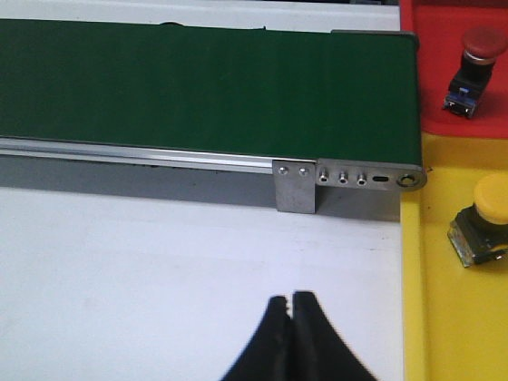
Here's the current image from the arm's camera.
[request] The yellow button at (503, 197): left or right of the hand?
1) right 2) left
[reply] 1
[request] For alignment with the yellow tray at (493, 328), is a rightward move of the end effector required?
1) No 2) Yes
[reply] 2
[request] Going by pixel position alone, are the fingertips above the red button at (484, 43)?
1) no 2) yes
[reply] 1
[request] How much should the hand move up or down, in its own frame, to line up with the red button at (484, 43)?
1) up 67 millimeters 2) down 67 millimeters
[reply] 1
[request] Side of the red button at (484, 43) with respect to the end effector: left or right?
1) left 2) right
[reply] 2
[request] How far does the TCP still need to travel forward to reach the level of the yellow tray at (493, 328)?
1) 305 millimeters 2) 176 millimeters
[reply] 2
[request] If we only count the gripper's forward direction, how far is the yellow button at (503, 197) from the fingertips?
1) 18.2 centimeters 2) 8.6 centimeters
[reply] 1
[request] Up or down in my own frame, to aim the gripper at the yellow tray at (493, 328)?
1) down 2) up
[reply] 1
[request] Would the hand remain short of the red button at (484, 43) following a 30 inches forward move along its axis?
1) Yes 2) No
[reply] 2
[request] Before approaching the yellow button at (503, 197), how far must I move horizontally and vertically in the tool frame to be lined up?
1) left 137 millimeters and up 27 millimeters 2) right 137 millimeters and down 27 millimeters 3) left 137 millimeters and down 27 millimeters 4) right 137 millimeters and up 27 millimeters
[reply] 2
